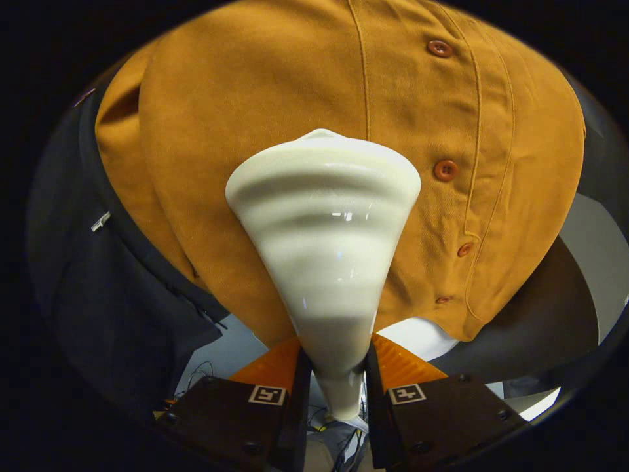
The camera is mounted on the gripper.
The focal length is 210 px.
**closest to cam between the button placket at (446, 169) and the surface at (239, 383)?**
The surface at (239, 383).

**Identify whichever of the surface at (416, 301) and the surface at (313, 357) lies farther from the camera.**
The surface at (416, 301).

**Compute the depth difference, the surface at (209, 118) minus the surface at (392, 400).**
Roughly 3.1 cm.

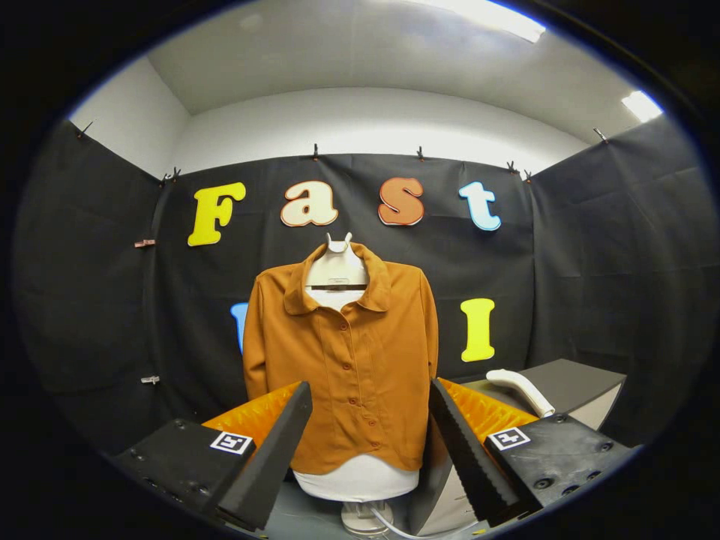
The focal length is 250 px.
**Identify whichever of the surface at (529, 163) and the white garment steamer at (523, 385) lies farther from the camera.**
The surface at (529, 163).

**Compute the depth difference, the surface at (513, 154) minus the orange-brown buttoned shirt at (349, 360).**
Roughly 74.8 cm.

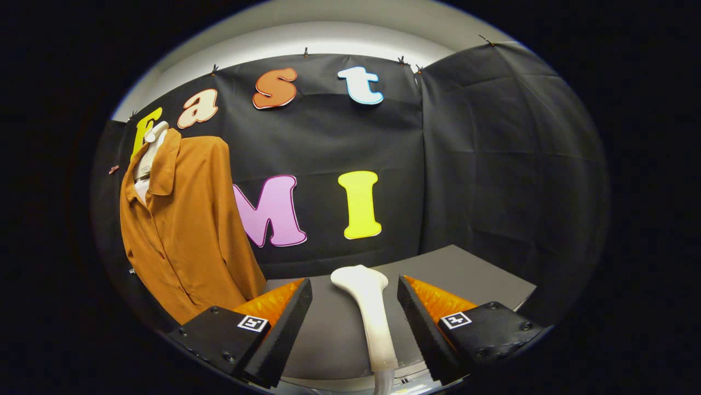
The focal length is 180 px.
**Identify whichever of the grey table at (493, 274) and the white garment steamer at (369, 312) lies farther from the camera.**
The grey table.

